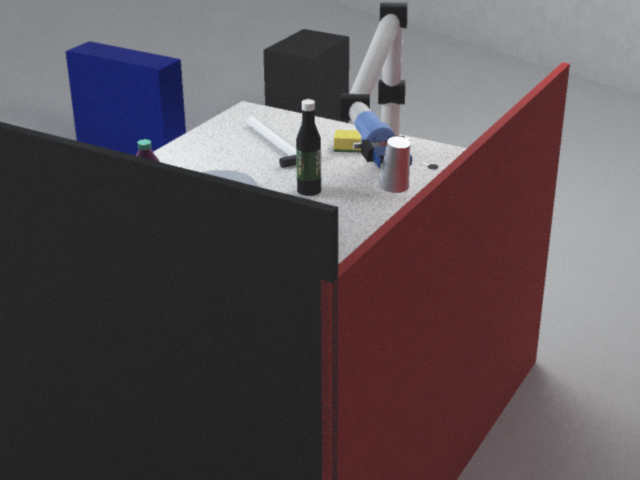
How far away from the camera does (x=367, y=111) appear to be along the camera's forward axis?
2340 millimetres

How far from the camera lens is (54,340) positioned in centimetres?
207.5

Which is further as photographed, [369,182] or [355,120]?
[369,182]

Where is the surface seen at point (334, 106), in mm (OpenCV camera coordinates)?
(58, -534, 4181)

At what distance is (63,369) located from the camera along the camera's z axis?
2.101 metres

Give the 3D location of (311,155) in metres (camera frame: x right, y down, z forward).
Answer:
(-0.020, -0.201, 2.485)

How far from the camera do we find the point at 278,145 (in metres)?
2.768

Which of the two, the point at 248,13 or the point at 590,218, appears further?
the point at 248,13

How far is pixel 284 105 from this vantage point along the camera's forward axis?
407.8 cm

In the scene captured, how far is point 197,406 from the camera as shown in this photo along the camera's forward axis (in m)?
1.940

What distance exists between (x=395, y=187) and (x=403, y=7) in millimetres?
573

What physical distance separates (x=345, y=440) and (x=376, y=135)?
2.350ft

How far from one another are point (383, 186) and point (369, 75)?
0.355 m

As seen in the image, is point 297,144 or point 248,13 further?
point 248,13

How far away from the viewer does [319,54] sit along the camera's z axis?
397.1 centimetres

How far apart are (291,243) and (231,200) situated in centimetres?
12.2

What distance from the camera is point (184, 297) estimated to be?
6.009 feet
